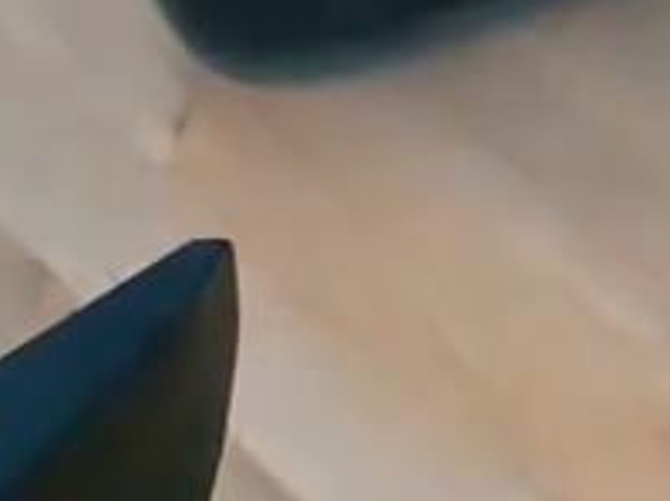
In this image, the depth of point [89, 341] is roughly 8.5 cm.
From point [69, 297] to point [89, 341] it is 23.4 cm.
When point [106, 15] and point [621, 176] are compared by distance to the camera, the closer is point [621, 176].
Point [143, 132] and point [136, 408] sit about 21.6 cm from each other.
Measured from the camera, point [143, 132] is 29.0 cm away.
